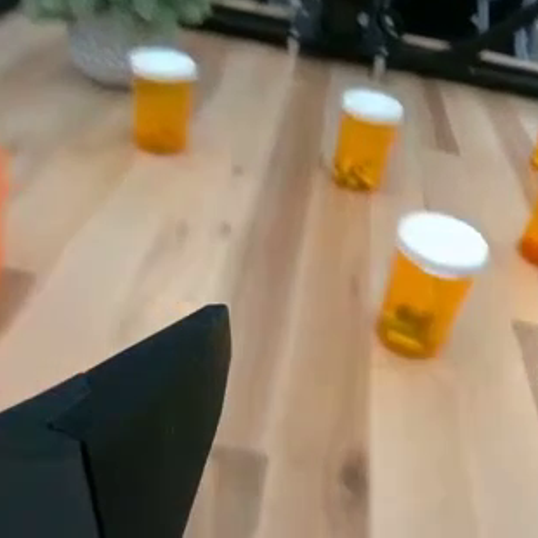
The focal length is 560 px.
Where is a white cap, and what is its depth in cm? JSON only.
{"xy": [439, 242], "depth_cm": 27.8}
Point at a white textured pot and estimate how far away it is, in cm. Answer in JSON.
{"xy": [104, 37], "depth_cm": 46.2}
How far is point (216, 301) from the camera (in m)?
0.310
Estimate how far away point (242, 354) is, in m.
0.283
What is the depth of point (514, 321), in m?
0.347
